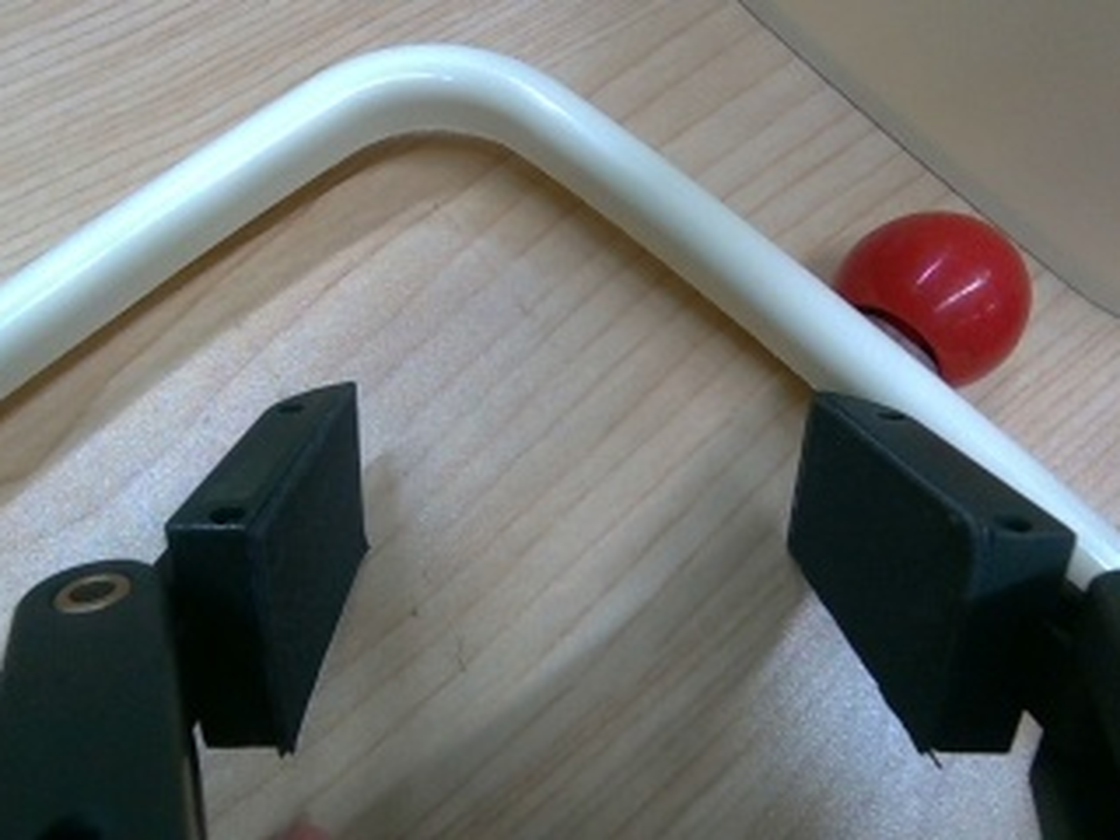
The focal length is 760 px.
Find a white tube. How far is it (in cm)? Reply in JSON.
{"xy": [411, 89], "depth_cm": 11.1}
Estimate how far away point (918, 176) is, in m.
0.129
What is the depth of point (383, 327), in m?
0.117
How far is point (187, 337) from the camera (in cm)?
11.5
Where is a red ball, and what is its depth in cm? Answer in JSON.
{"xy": [929, 274], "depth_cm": 10.0}
